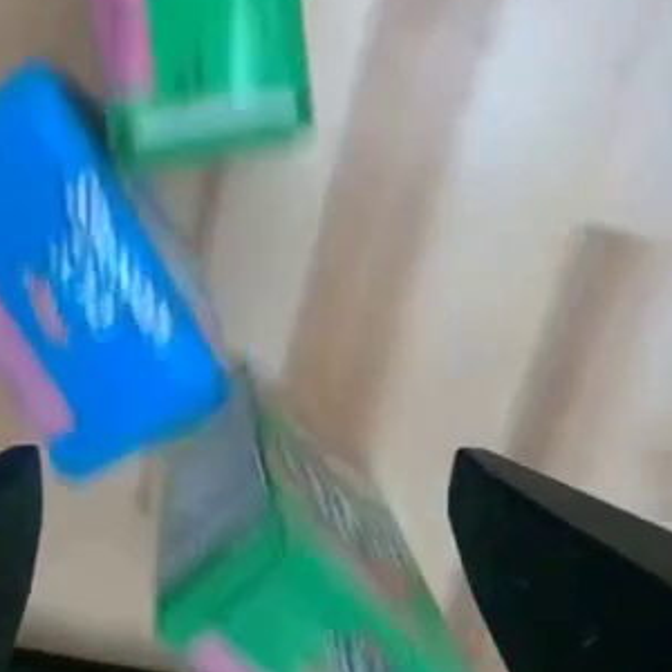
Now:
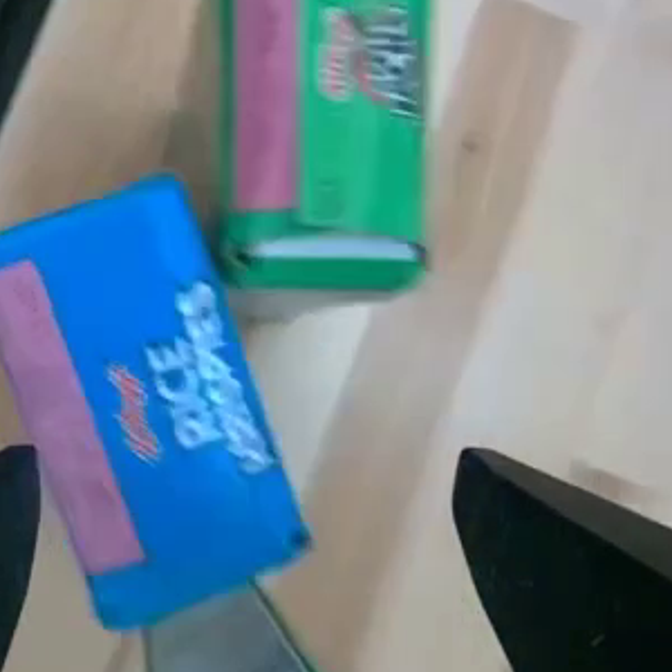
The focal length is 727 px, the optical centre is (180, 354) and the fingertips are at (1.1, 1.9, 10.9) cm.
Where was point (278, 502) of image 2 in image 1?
[190, 359]
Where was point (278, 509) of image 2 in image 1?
[191, 365]
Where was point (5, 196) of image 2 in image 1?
out of view
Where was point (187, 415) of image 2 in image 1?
[92, 297]
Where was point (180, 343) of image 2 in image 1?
[74, 233]
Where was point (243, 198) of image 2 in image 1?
[112, 80]
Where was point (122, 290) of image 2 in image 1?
[14, 190]
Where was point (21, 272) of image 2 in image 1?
out of view
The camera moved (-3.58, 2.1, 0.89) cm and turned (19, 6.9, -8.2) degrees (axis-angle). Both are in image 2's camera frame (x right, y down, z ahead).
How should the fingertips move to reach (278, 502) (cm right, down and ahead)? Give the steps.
Same point in image 1: (190, 359)
Lens distortion: small
Without the rotation = (190, 359) rotated by (-19, -6.9, 8.2) degrees = (81, 605)
Disparity in x = 81 - 278 = -197 px
Pixels from centre = 81 - 180 = -99 px
Depth = (focal length × move right - pixels from centre × move ahead) / disparity = (727 × (-3.58) - (-99) × 0.89) / (-197) = (-2602.66 - (-88.11)) / (-197) = -2514.55 / (-197) = 12.8 cm
Right of the camera = (x - centre x) × depth / focal length = (278 - 180) × 12.8 / 727 = 1.7 cm
Down from the camera = (y - centre y) × depth / focal length = (502 - 354) × 12.8 / 727 = 2.6 cm
From the fingertips = (right, down, depth) - fingertips = (1.7, 2.6, 12.8) - (1.1, 1.9, 10.9) = (0.6, 0.7, 1.9) cm
Between the fingers? maybe
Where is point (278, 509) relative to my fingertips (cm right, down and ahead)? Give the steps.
Same point in image 1: (191, 365)
Lens distortion: small
Without the rotation = (191, 365) rotated by (-19, -6.9, 8.2) degrees = (81, 612)
Disparity in x = 81 - 278 = -197 px
Pixels from centre = 81 - 180 = -99 px
Depth = (focal length × move right - pixels from centre × move ahead) / disparity = (727 × (-3.58) - (-99) × 0.89) / (-197) = (-2602.66 - (-88.11)) / (-197) = -2514.55 / (-197) = 12.8 cm
Right of the camera = (x - centre x) × depth / focal length = (278 - 180) × 12.8 / 727 = 1.7 cm
Down from the camera = (y - centre y) × depth / focal length = (509 - 354) × 12.8 / 727 = 2.7 cm
From the fingertips = (right, down, depth) - fingertips = (1.7, 2.7, 12.8) - (1.1, 1.9, 10.9) = (0.6, 0.8, 1.9) cm
Between the fingers? maybe
